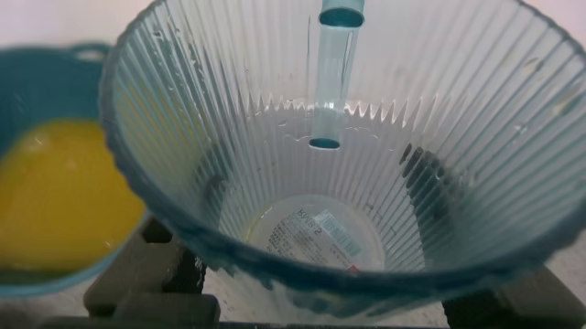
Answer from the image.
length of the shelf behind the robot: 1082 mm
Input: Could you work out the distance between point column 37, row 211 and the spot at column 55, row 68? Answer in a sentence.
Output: The vector from point column 37, row 211 to the spot at column 55, row 68 has a length of 0.13 m.
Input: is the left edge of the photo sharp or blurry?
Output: it's blurry over there, with soft, smeared edges.
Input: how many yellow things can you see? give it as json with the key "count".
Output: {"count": 1}
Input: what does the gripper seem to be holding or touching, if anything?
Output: it looks like it's at the sides of a clear ribbed container with a teal rim.
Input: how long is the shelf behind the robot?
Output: 1082 mm
